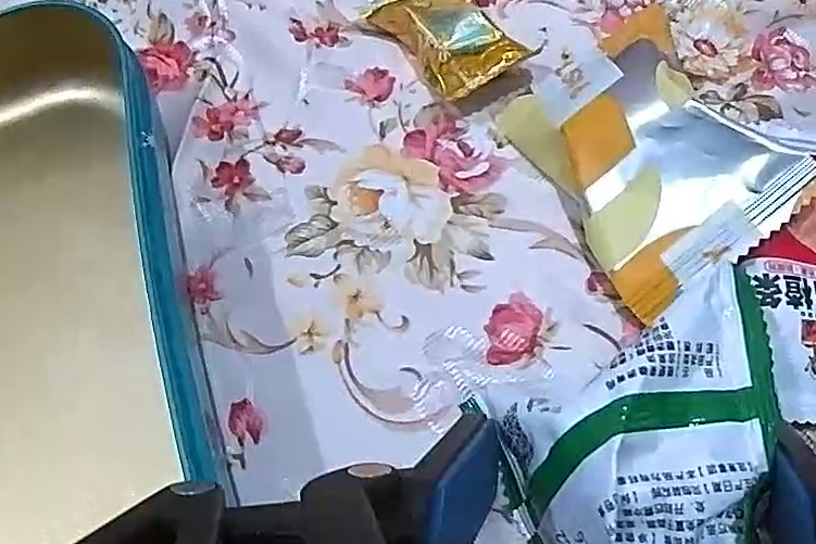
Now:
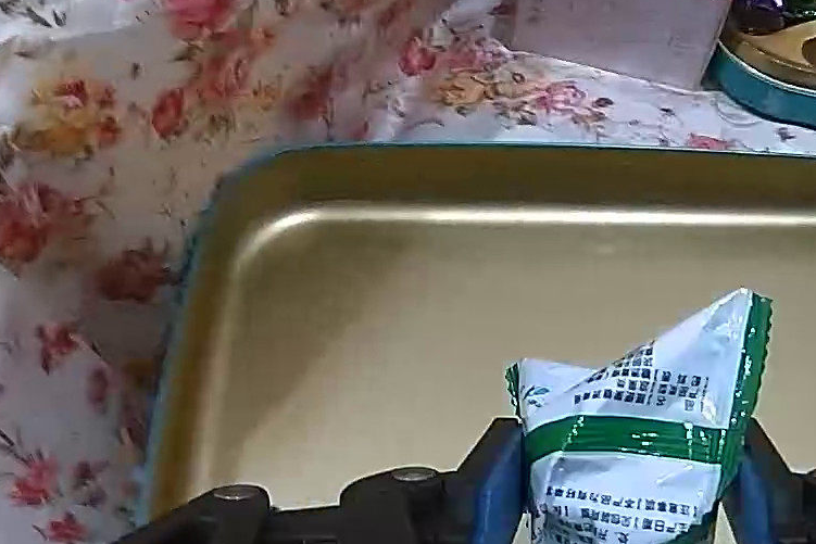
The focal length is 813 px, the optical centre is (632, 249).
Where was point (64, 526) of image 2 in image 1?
out of view
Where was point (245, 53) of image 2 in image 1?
out of view
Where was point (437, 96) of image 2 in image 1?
out of view
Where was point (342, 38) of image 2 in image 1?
out of view
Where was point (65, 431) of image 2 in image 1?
out of view
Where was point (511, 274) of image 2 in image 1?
out of view
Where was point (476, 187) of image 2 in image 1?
out of view
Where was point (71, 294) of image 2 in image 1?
out of view
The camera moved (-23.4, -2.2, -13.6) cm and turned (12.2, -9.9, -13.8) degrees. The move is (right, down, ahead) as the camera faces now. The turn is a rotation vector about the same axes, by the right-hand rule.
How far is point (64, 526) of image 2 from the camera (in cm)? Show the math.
In image 1: out of view, so can't triangulate
Estimated depth: about 18.2 cm
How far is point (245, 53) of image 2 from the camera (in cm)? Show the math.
In image 1: out of view, so can't triangulate
Estimated depth: about 23.4 cm
